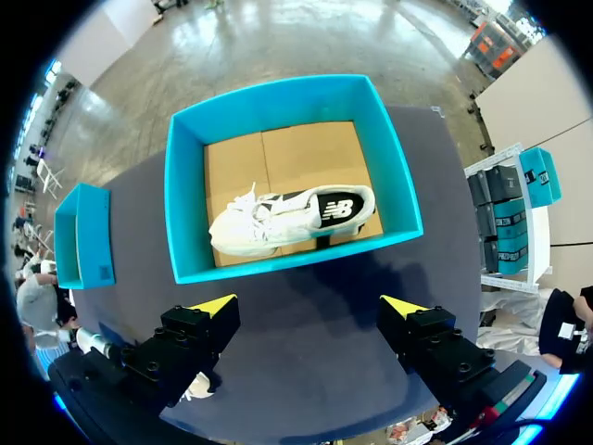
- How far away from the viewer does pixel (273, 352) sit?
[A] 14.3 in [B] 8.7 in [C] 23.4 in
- A
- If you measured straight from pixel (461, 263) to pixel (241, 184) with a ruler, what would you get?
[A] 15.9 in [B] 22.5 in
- B
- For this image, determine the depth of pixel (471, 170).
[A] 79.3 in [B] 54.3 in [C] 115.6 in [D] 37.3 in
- D
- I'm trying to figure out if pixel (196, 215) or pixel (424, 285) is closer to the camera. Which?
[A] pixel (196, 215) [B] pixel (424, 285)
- A
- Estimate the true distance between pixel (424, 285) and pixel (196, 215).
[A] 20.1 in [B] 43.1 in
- A
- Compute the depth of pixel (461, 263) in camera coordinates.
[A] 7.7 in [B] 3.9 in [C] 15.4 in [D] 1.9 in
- C
